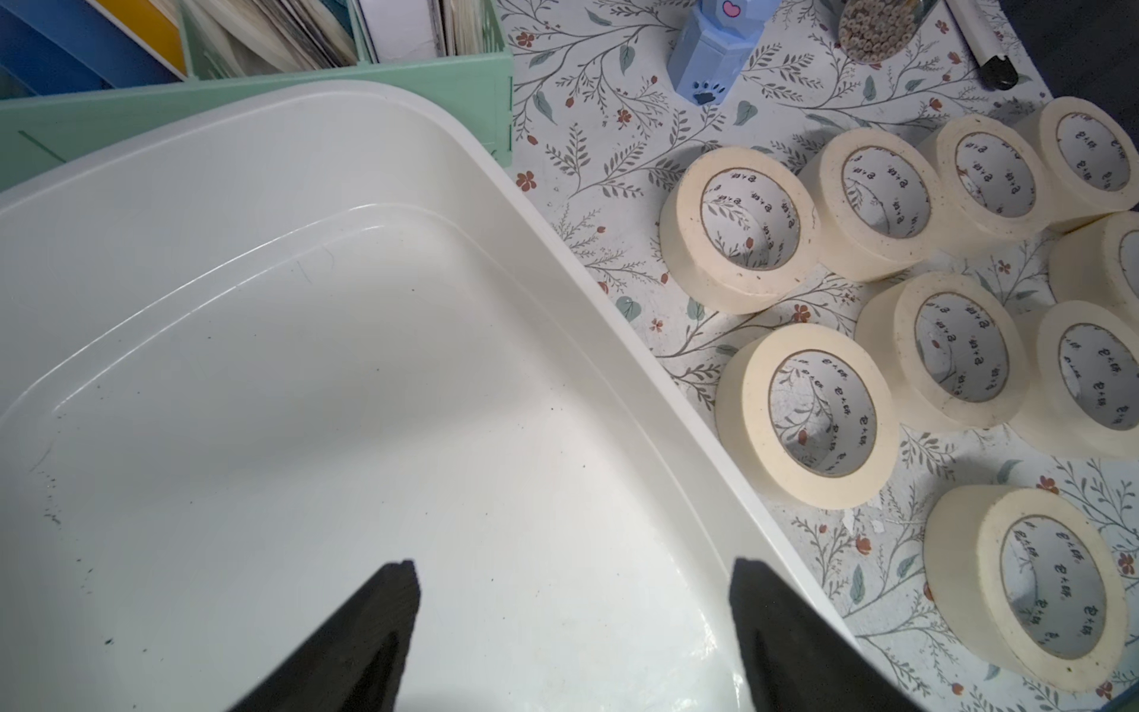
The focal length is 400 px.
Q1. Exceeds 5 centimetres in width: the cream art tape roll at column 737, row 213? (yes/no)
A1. yes

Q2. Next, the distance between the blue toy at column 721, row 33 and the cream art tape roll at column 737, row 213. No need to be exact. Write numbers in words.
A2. thirteen centimetres

